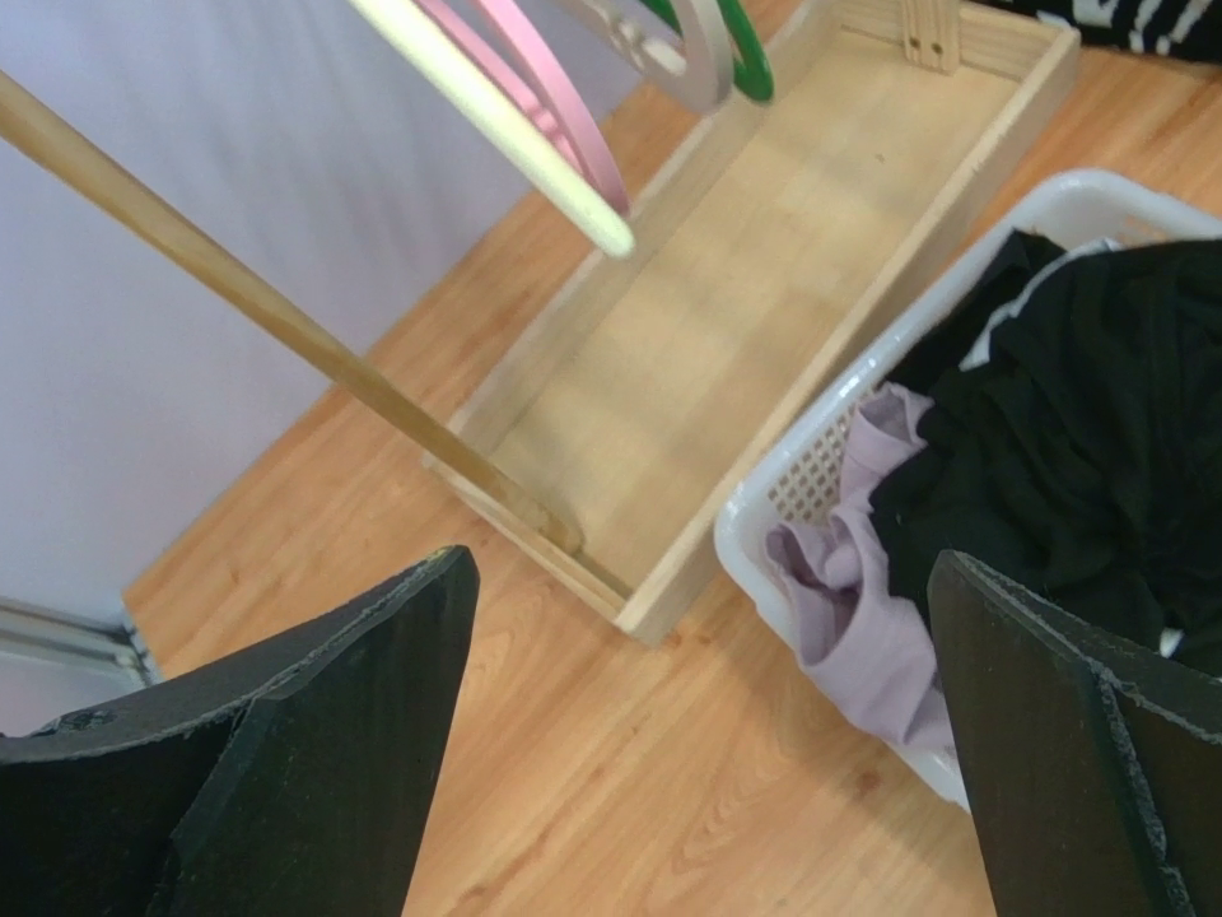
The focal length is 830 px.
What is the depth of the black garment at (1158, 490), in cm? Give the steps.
True size ≈ 19.4 cm
Edges: (1074, 259), (1210, 631)
Size in pixels = √((1210 − 1074)² + (631 − 259)²) = 396 px
Depth = focal length × true size / size in pixels = 830 × 19.4 / 396 = 40.7 cm
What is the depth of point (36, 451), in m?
0.628
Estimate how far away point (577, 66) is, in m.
0.764
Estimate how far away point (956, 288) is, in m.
0.511
